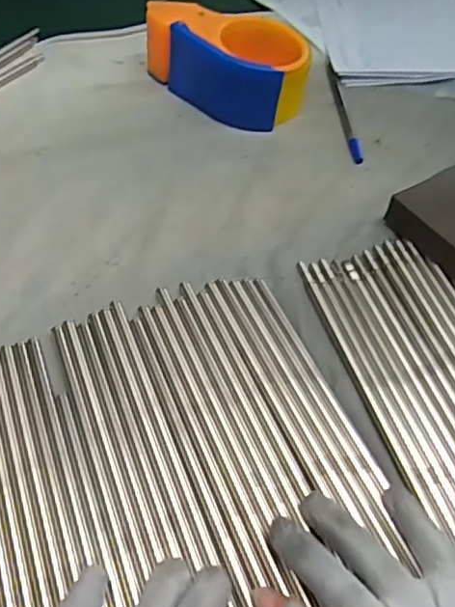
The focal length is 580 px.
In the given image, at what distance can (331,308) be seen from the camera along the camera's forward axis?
0.39m

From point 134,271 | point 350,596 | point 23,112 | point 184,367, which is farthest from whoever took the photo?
point 23,112

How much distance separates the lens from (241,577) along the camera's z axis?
28.9cm

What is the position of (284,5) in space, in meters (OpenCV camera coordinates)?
(0.060, -0.312, 0.605)

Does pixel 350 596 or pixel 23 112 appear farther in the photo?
pixel 23 112

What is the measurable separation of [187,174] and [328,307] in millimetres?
156

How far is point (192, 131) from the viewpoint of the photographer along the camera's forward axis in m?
0.49

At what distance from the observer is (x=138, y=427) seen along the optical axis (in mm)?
331

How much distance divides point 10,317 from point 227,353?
0.461 ft

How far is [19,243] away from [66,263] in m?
0.04

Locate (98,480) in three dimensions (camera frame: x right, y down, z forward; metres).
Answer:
(-0.069, 0.095, 0.313)

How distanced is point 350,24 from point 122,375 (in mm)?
443

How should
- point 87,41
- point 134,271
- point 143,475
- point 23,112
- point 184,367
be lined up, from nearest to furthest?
1. point 143,475
2. point 184,367
3. point 134,271
4. point 23,112
5. point 87,41

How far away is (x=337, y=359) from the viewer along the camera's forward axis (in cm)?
36.4

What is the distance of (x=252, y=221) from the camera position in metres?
0.43

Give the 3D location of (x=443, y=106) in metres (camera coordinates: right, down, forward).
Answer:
(0.198, -0.180, 0.529)

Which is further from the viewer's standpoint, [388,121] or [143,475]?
[388,121]

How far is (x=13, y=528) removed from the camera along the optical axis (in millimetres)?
297

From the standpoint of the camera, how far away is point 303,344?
1.207 ft

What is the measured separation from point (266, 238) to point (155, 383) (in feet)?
0.45

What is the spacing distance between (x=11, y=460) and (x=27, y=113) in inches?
11.79

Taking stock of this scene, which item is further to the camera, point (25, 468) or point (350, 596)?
point (25, 468)

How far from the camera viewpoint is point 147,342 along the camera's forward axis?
0.36 meters
